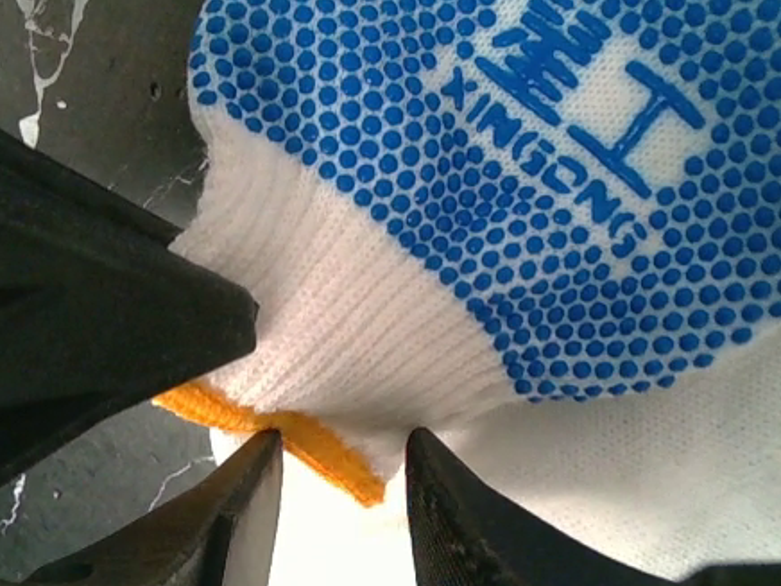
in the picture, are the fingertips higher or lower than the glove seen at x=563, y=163 Lower.
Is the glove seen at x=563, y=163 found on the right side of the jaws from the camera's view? Yes.
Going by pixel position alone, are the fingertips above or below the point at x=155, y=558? Above.
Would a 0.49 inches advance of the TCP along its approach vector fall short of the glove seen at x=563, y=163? Yes.
